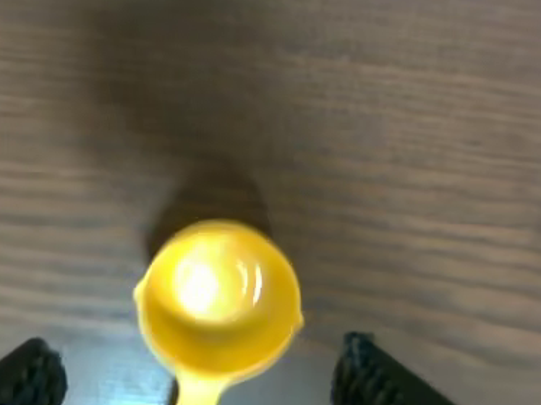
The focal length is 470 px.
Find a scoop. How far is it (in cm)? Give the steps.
Pixel: (217, 300)
Opposite edges: (149, 348), (301, 327)
Apparent span = √((301 - 149)² + (348 - 327)²) = 153 px
True span ≈ 6.3 cm
Depth = focal length × true span / apparent span = 470 × 6.3 / 153 = 19.4 cm
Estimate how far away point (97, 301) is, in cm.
21.7
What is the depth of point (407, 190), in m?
0.226
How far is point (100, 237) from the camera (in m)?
0.217
